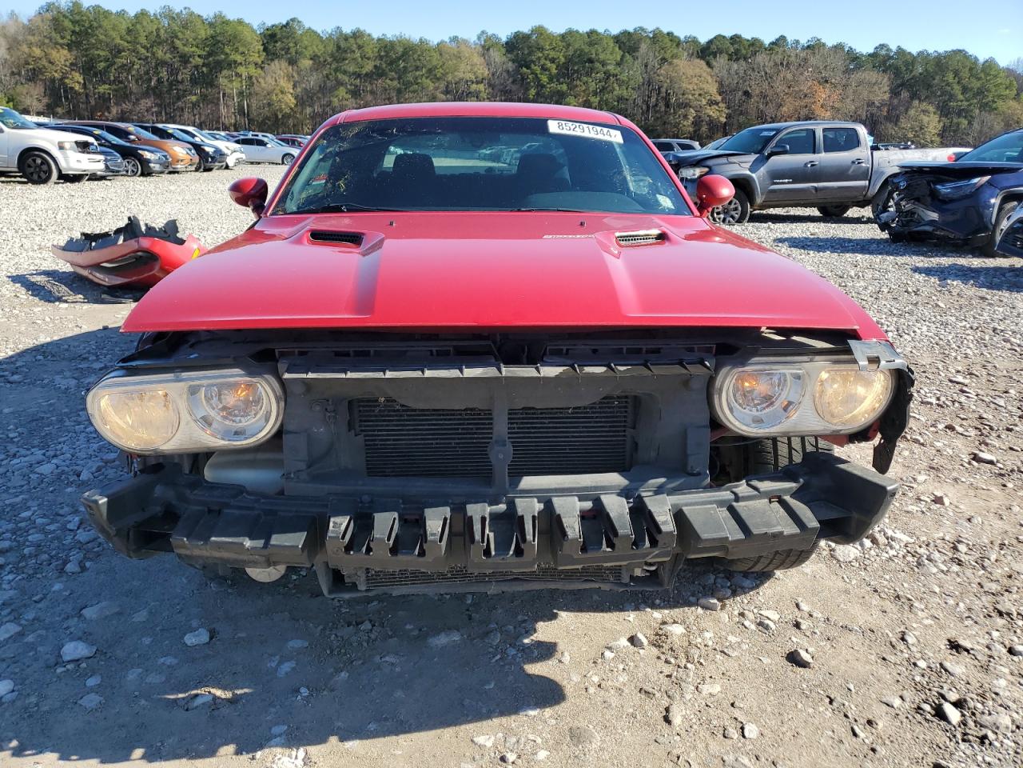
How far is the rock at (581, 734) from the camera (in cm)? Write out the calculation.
Edges: (568, 736), (598, 736)
True size ≈ 8.0 cm
Apparent size = 598 - 568 = 30 px
Focal length ≈ 740 px
Distance from the camera = focal length · true size / apparent size = 740 · 8.0 / 30 = 197.3 cm
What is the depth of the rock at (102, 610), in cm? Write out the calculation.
Edges: (83, 616), (117, 604)
True size ≈ 12.3 cm
Apparent size = √((117 - 83)² + (616 - 604)²) = 36 px
Distance from the camera = focal length · true size / apparent size = 740 · 12.3 / 36 = 252.8 cm
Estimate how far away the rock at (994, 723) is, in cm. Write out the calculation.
Edges: (978, 718), (1012, 726)
True size ≈ 9.5 cm
Apparent size = √((1012 - 978)² + (726 - 718)²) = 35 px
Distance from the camera = focal length · true size / apparent size = 740 · 9.5 / 35 = 200.9 cm
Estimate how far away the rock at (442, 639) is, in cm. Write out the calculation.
Edges: (428, 644), (460, 634)
True size ≈ 11.0 cm
Apparent size = √((460 - 428)² + (644 - 634)²) = 34 px
Distance from the camera = focal length · true size / apparent size = 740 · 11.0 / 34 = 239.4 cm
